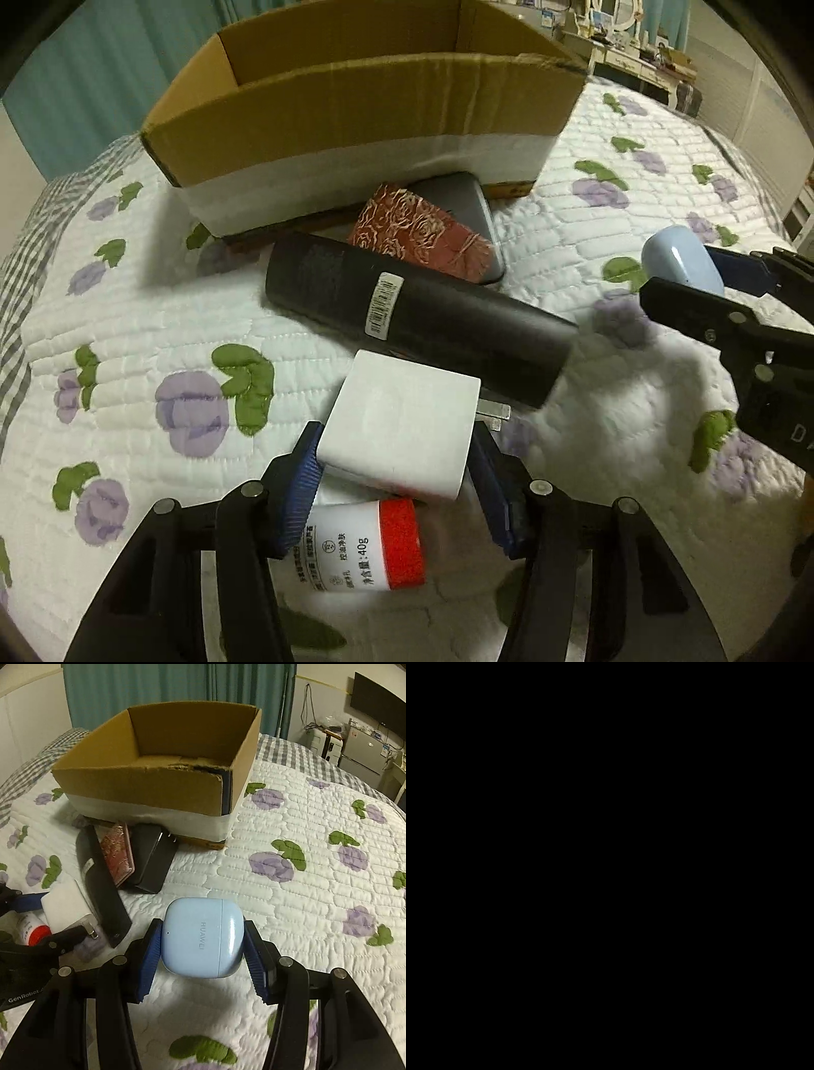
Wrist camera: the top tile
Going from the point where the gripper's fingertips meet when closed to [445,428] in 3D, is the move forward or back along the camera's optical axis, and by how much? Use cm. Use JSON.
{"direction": "back", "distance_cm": 2.9}

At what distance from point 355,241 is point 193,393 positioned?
0.11 metres

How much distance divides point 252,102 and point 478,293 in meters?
0.12

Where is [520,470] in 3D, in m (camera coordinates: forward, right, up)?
(0.084, 0.038, -0.036)

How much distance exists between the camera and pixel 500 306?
0.12 m

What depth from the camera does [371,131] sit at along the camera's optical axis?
114 mm

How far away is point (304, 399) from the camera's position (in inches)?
5.39

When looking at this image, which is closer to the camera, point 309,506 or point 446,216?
point 309,506

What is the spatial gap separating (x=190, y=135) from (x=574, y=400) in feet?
0.68

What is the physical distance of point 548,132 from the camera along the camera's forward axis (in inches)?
4.97

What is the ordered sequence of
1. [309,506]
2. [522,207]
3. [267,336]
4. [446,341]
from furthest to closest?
[522,207] > [267,336] > [446,341] > [309,506]

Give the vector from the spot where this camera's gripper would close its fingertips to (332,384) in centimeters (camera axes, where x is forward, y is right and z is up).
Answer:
(1.0, -2.8, 1.9)

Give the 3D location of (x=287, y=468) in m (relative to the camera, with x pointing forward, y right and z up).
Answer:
(0.086, -0.032, -0.036)

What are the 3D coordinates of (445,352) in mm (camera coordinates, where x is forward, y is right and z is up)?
(130, 21, -1)

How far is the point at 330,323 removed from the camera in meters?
0.14

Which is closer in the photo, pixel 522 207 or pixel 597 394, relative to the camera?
pixel 597 394

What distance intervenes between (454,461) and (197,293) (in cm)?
16.7

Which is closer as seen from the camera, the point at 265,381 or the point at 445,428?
the point at 445,428

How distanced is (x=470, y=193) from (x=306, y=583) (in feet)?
0.62

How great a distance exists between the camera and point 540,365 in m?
0.12

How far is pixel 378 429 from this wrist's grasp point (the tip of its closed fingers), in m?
0.03

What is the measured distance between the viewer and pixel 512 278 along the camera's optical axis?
0.539 ft

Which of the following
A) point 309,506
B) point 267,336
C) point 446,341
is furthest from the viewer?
point 267,336

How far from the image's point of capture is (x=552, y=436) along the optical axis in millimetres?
124

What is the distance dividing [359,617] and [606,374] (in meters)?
0.16

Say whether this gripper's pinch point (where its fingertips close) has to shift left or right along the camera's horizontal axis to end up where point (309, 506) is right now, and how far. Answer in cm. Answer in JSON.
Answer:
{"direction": "left", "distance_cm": 2.7}

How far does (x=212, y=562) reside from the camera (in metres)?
0.10
